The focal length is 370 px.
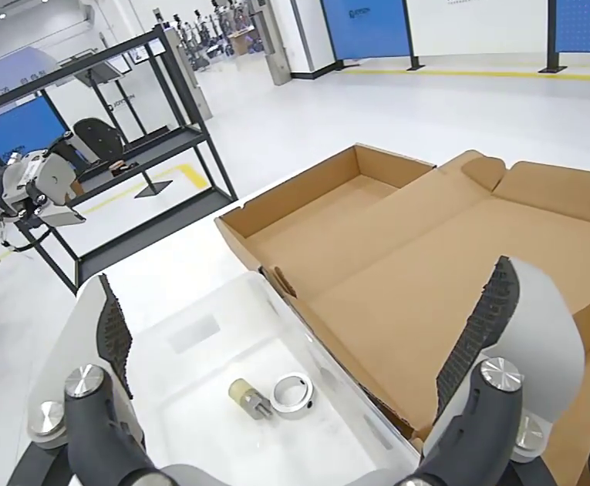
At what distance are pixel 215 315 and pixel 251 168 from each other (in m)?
2.569

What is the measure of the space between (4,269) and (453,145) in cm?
350.7

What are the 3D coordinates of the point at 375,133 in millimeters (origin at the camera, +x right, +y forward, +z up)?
(549, 2762, 790)

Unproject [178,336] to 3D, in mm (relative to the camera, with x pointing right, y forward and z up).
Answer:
(-144, 442, -114)

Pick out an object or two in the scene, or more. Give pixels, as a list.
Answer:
- metal ring [290, 394]

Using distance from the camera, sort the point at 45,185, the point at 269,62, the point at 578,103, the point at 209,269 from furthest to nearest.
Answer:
the point at 269,62 → the point at 578,103 → the point at 209,269 → the point at 45,185

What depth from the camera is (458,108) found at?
8.755 ft

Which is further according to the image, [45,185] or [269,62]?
[269,62]

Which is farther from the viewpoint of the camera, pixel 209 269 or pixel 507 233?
pixel 209 269

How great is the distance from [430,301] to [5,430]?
194.5cm

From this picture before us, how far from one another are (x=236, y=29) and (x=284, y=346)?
5821mm

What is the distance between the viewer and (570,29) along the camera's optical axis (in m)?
2.570

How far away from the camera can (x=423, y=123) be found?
2.635m

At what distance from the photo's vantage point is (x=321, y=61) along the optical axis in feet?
15.556

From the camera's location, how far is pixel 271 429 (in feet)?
1.250

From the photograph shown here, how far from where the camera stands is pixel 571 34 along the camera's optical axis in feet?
8.449

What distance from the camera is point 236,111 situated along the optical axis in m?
4.477

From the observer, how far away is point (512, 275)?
95 millimetres
